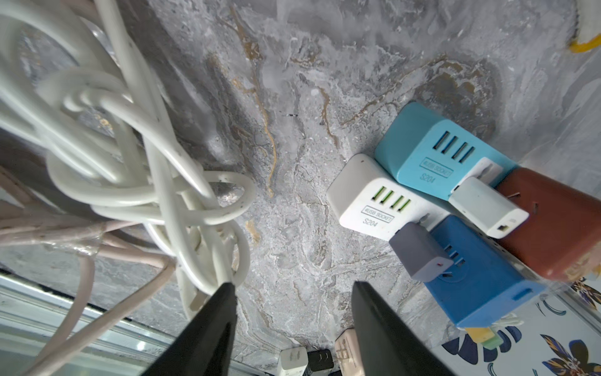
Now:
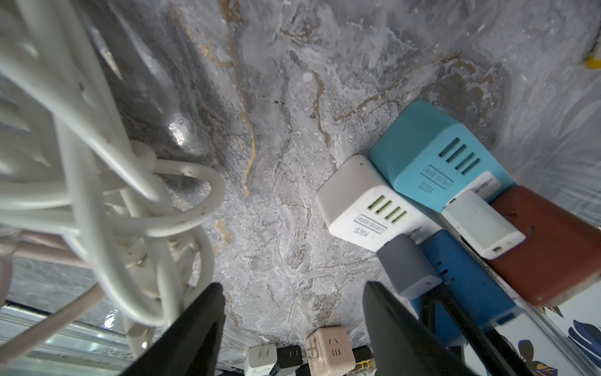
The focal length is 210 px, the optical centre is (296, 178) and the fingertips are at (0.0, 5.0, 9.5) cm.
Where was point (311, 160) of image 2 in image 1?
[324, 161]
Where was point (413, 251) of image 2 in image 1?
[423, 237]
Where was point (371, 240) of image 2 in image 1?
[382, 229]
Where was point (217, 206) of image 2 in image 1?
[250, 203]
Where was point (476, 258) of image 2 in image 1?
[486, 240]
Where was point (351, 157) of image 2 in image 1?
[353, 156]
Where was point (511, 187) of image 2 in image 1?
[514, 170]
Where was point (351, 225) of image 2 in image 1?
[359, 217]
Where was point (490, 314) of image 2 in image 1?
[502, 288]
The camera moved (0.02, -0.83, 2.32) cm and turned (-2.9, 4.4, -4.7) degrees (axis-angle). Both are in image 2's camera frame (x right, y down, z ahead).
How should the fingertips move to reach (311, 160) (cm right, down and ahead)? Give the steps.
Match in image 1: (324, 161)
Lens distortion: small
With the camera's turn undone = (324, 161) rotated by (2.9, -4.4, 4.7) degrees = (310, 152)
Shift in y = 152 - 160 = -8 px, too small to triangulate
Estimated depth ≈ 14.4 cm
Right of the camera ≈ 1.1 cm
Down from the camera ≈ -1.1 cm
From the fingertips = (right, down, depth) - fingertips = (1.1, -1.1, 14.4) - (0.0, 5.0, 9.5) = (1.1, -6.1, 4.9) cm
Between the fingers? no
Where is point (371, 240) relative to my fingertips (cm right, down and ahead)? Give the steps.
Match in image 1: (382, 229)
Lens distortion: small
With the camera's turn undone = (382, 229) rotated by (2.9, -4.4, 4.7) degrees = (359, 223)
Shift in y = 223 - 240 = -17 px
Pixels from centre = 223 - 178 = 45 px
Depth = (focal length * move down - pixels from centre * move ahead) / shift = (210 * (-0.83) - 45 * 2.32) / (-17) = (-174.3 - 104.4) / (-17) = -278.7 / (-17) = 16.4 cm
Right of the camera ≈ 5.9 cm
Down from the camera ≈ 4.5 cm
From the fingertips = (right, down, depth) - fingertips = (5.9, 4.5, 16.4) - (0.0, 5.0, 9.5) = (5.9, -0.5, 6.9) cm
Between the fingers? no
